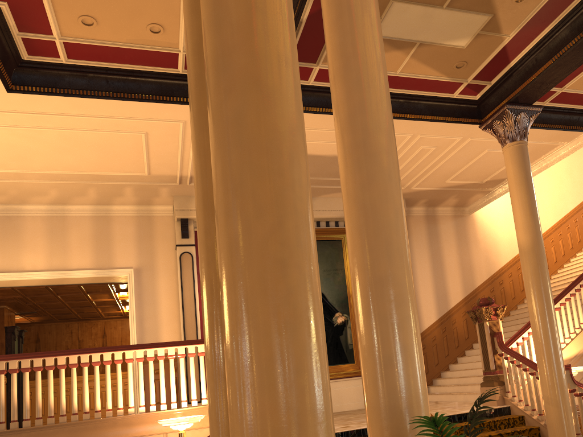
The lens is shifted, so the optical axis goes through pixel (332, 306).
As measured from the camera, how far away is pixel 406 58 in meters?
6.35

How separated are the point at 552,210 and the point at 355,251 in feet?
42.8

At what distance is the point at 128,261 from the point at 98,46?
17.5 ft

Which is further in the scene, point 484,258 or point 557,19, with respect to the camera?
point 484,258

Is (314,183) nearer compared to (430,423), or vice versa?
(430,423)

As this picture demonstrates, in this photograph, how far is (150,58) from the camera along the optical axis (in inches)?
229

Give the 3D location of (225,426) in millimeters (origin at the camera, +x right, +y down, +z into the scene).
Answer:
(-478, 556, 2296)

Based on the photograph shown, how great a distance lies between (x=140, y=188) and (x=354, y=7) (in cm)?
773

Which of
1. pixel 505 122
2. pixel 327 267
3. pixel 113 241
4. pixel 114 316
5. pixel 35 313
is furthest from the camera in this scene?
pixel 114 316

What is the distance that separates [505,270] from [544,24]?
782 cm

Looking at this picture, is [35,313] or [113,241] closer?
[113,241]

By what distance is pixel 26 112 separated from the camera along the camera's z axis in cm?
675

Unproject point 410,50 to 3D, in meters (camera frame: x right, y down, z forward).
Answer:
(0.96, -3.21, 6.21)

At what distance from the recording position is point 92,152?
8.04 meters

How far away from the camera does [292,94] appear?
1752mm

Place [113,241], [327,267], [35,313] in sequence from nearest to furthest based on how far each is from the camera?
[113,241] < [327,267] < [35,313]

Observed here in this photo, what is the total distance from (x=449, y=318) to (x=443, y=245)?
1.89m

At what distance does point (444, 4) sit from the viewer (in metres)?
5.48

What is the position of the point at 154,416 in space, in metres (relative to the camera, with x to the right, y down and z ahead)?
(-2.24, 1.40, 6.33)

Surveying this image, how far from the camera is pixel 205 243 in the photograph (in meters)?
2.45

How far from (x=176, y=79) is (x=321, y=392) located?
5849mm

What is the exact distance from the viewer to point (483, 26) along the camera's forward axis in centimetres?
589

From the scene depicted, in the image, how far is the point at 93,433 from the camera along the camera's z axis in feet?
20.0
